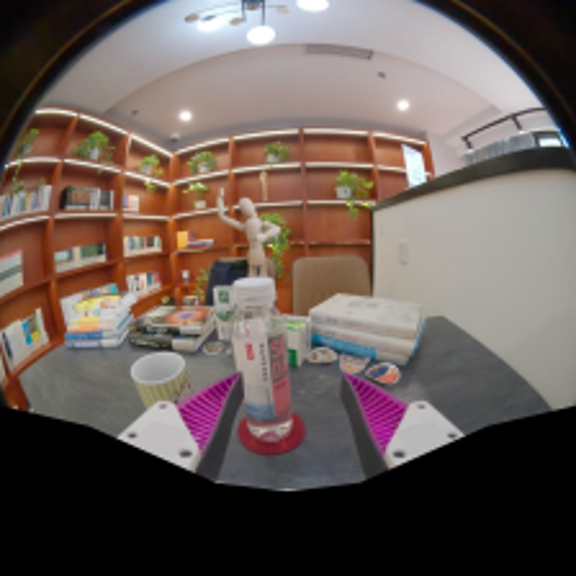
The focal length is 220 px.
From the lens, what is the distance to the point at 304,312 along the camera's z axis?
42.86 inches

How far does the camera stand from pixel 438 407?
0.242 metres

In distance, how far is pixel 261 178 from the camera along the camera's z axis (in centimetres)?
234.9

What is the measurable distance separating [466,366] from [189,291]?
2959mm

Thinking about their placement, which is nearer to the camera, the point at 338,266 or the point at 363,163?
the point at 338,266

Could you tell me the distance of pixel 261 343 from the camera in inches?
7.20

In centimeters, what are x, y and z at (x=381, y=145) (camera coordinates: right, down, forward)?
(113.1, -173.2, 217.0)

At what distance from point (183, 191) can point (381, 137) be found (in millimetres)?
2543

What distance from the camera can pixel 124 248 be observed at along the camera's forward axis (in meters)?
1.738

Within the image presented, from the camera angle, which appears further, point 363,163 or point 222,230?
point 222,230

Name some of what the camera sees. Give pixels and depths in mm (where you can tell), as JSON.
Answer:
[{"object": "grey table", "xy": [451, 361], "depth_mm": 352}, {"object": "white cup", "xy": [160, 376]}, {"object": "tall clear measuring cylinder", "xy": [255, 348]}, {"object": "white counter", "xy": [489, 245]}]

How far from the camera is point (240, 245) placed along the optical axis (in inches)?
97.55

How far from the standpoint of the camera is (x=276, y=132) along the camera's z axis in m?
2.127

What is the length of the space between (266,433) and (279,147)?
2.537 meters

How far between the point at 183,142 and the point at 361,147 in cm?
223.7

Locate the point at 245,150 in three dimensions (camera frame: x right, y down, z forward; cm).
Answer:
(-52.7, -163.7, 230.4)

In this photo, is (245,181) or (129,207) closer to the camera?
(129,207)

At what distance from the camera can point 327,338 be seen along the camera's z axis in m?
0.460
